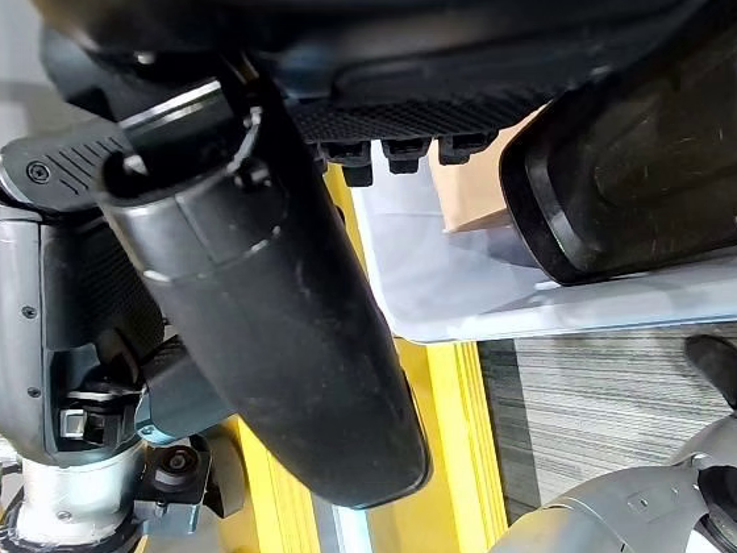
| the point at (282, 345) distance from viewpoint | 6.8 centimeters. |
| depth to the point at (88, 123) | 12.0 centimeters. |
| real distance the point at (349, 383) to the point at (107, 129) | 10.9 centimeters. |
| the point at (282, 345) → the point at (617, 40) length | 6.4 centimeters. |
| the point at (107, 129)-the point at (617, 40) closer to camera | The point at (617, 40). |
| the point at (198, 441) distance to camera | 22.6 centimeters. |
